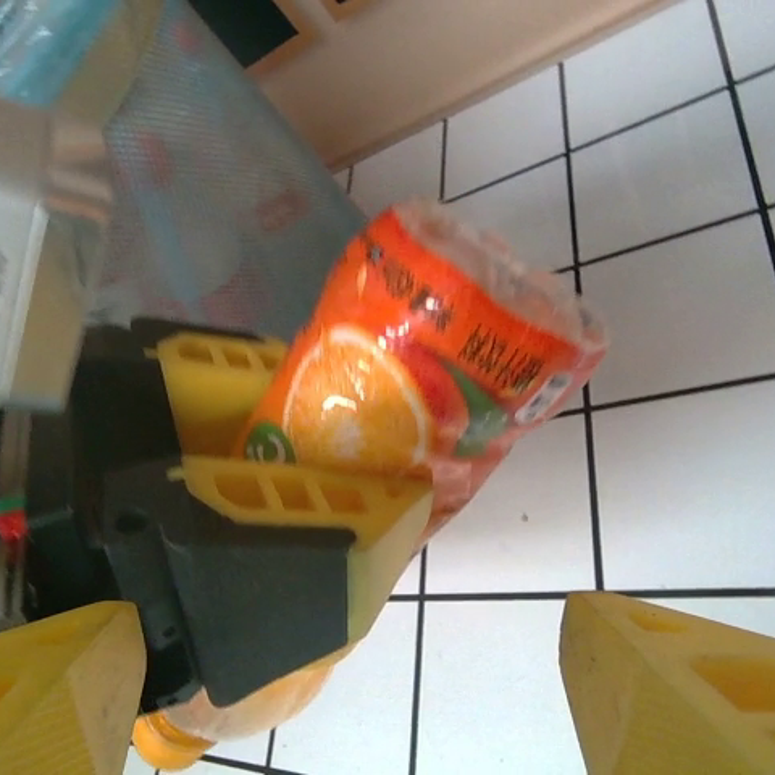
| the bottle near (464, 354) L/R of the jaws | right |
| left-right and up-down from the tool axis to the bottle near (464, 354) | right by 2 cm, up by 2 cm |
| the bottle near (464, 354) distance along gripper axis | 5 cm |
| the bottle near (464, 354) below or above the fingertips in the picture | above |
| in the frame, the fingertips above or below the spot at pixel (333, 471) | below |
